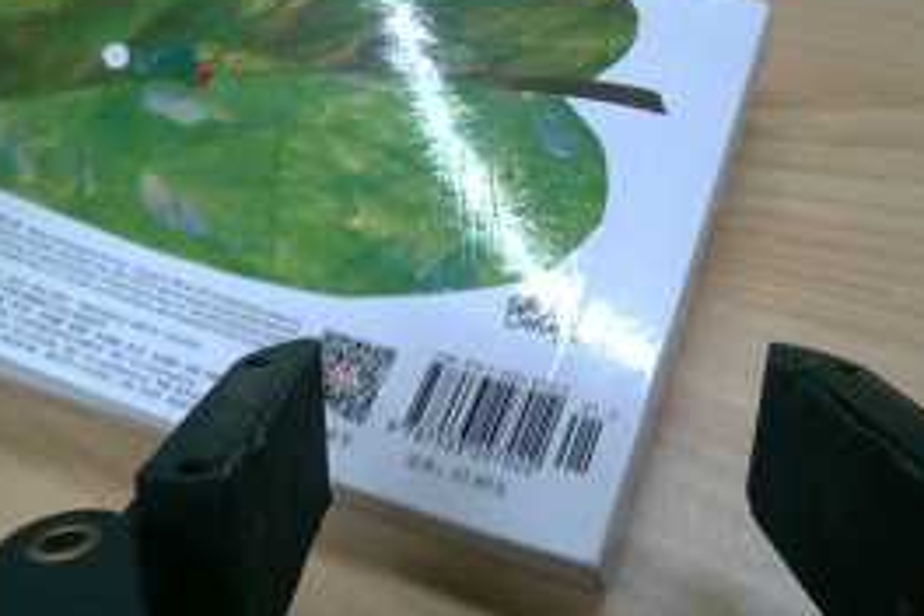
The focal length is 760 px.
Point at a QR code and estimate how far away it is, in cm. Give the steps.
Position in the image: (358, 362)
Opposite edges: (340, 413), (361, 339)
Apparent span = √((361 - 340)² + (413 - 339)²) = 77 px
True span ≈ 1.3 cm
Distance = focal length × true span / apparent span = 760 × 1.3 / 77 = 12.8 cm
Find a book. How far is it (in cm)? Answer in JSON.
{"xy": [379, 152], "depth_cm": 14.7}
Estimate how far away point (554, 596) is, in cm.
12.0
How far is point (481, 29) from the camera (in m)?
0.159
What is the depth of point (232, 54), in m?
0.156
